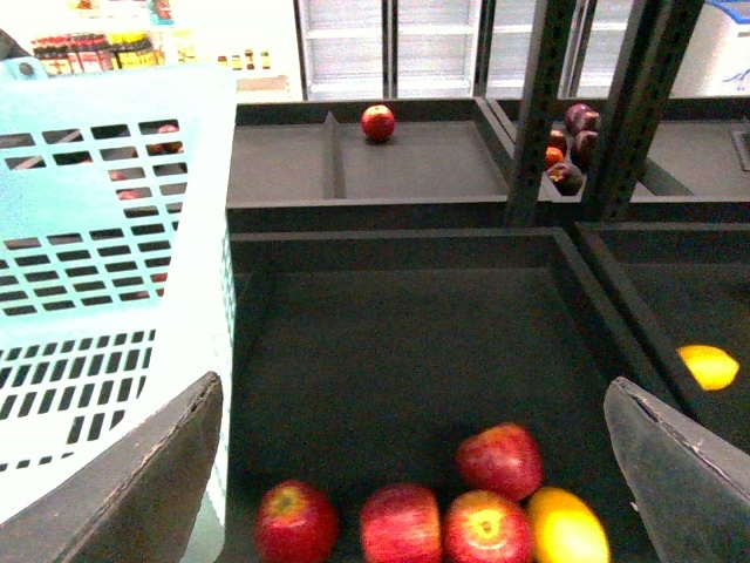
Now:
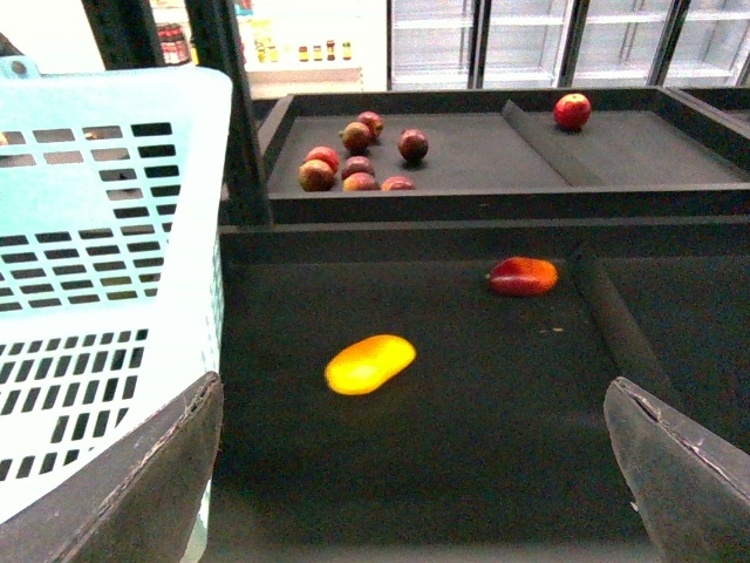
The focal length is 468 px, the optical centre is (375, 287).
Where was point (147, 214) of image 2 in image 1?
[156, 213]
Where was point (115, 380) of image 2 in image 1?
[128, 380]
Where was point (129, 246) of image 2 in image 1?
[140, 246]
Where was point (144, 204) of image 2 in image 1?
[154, 203]
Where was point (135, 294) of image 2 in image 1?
[147, 295]
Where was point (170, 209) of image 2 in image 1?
[178, 207]
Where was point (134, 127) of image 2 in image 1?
[141, 125]
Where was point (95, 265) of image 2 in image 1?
[107, 266]
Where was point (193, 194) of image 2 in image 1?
[202, 191]
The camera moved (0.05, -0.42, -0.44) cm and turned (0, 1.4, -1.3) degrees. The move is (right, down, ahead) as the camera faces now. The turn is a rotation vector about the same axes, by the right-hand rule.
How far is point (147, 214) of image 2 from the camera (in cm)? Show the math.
In image 1: (156, 213)
Lens distortion: small
With the camera's turn undone = (156, 213) rotated by (0, -1.4, 1.3) degrees = (144, 207)
Disparity in y = 207 - 214 = -7 px, too small to triangulate
Estimated depth ≈ 34.7 cm
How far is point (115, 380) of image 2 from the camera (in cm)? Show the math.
In image 1: (128, 380)
Lens distortion: small
With the camera's turn undone = (128, 380) rotated by (0, -1.4, 1.3) degrees = (111, 375)
Disparity in y = 375 - 380 = -5 px, too small to triangulate
Estimated depth ≈ 36.2 cm
